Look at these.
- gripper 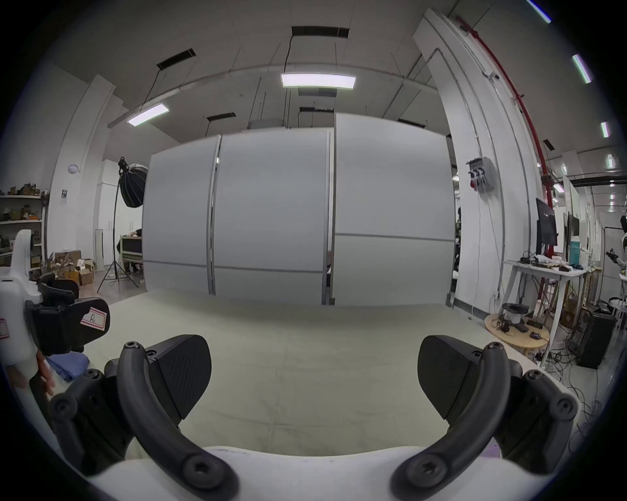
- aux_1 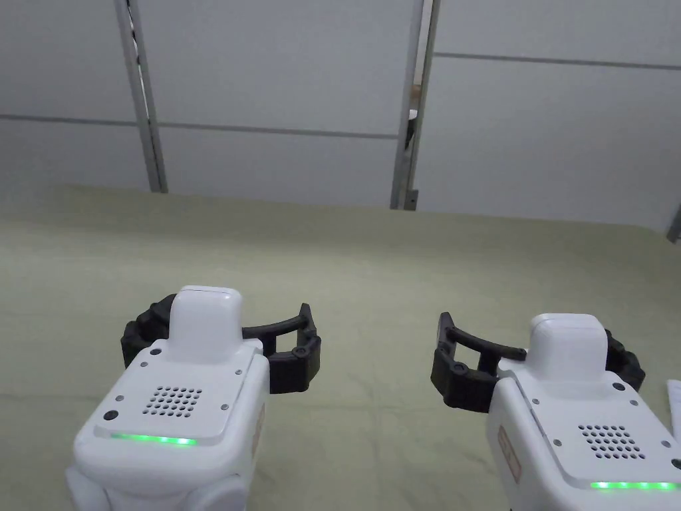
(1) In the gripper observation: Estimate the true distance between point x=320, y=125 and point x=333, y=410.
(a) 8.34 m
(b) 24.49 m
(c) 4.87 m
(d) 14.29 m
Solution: a
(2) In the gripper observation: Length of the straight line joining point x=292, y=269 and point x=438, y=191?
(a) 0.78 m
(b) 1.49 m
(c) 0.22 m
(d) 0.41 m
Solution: b
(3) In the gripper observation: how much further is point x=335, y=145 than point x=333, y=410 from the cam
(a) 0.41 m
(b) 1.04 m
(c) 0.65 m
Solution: b
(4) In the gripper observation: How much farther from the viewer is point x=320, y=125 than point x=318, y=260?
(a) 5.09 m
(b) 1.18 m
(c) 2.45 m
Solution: a
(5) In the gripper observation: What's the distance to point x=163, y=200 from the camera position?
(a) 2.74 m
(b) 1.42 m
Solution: b
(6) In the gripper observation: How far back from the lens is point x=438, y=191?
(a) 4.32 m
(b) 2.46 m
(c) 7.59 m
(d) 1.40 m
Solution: d
